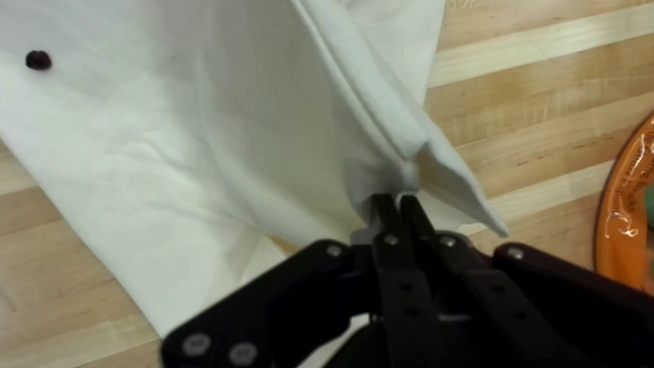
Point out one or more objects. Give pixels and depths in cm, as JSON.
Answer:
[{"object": "dark round button", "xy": [38, 60], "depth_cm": 24.5}]

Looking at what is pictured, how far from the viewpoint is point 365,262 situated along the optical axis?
123 millimetres

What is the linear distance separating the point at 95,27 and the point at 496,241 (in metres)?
0.35

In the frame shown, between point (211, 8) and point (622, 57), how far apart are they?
0.35 m

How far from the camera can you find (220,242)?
0.29m

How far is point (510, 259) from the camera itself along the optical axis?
11.6 centimetres

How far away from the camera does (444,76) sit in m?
0.32

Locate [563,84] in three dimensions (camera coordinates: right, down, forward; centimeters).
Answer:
(20.6, -8.7, 34.8)

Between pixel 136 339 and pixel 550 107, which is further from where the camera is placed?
pixel 550 107

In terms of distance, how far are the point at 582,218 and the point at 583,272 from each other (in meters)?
0.32

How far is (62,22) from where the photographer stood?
0.25m

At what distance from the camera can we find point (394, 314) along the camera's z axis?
86 millimetres

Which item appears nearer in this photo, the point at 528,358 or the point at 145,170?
the point at 528,358

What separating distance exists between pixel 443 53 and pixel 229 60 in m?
0.17

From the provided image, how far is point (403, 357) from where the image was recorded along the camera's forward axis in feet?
0.24

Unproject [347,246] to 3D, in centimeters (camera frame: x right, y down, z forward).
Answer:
(0.6, 1.9, 12.1)

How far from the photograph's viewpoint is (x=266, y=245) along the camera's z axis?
29.9cm
